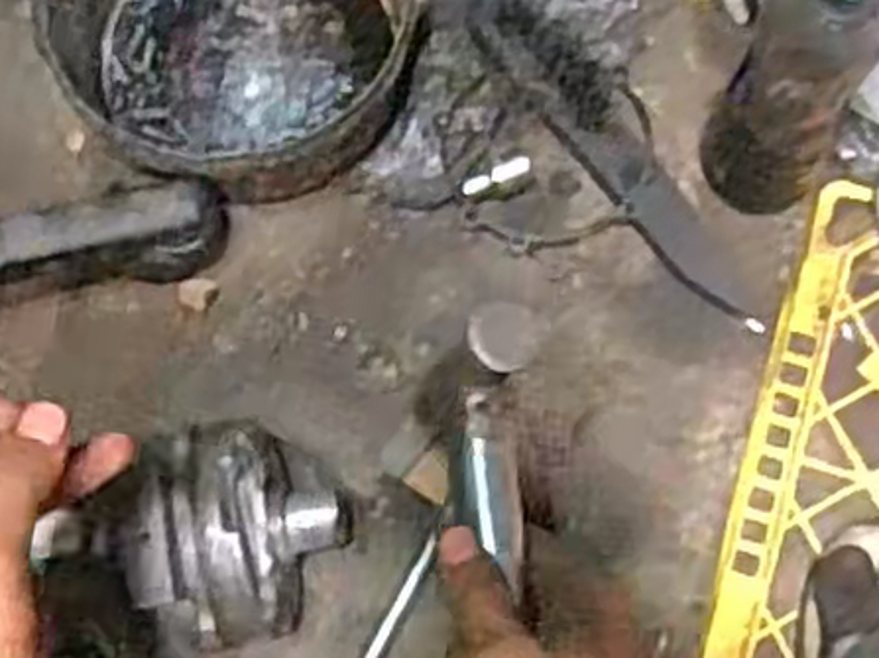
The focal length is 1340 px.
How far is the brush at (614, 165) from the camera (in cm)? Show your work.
Edges: (478, 0), (765, 331)
True size across the view: about 24.9 cm
Apparent size = sqrt((765 - 478)^2 + (331 - 0)^2) = 438 px
Distance from the camera = focal length * true size / apparent size = 1340 * 24.9 / 438 = 76.2 cm
